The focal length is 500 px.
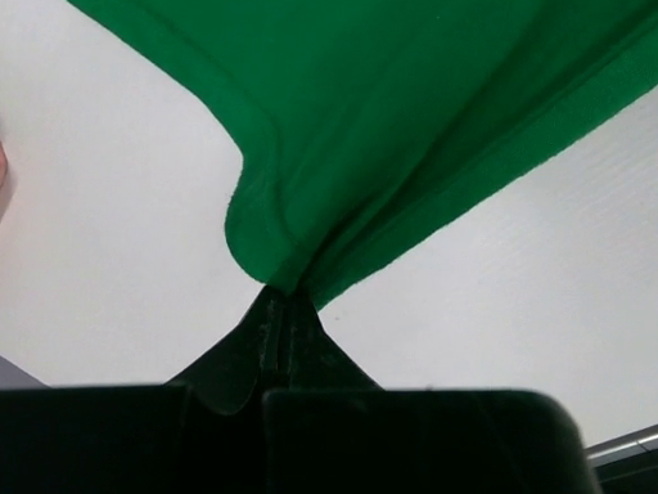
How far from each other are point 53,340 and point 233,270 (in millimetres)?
188

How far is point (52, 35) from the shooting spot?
0.22 metres

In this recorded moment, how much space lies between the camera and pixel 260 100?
0.22 metres

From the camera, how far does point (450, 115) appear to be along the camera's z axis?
0.19 metres

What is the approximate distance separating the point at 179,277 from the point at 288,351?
0.22m

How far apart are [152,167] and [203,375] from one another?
0.648 ft

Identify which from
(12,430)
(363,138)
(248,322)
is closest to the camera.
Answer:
(12,430)

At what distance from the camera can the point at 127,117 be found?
23.9 cm

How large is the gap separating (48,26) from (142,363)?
234mm

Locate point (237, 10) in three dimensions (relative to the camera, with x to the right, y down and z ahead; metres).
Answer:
(-0.037, -0.094, 0.196)

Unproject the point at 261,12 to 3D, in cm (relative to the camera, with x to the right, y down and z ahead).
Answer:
(-2.7, -9.2, 19.4)

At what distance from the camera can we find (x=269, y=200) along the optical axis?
227 millimetres

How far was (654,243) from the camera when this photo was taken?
21.5cm

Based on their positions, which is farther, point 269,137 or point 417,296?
point 417,296

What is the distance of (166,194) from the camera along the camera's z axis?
26.2cm

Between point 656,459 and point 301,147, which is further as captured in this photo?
point 656,459

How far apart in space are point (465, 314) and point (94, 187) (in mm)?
211

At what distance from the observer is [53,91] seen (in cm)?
24.0

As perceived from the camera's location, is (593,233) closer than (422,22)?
No

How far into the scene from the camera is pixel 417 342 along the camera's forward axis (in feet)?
0.93

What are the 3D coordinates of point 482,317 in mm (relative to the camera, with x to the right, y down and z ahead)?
(78, 36, 261)

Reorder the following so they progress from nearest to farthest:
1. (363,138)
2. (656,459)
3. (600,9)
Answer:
(600,9) → (363,138) → (656,459)
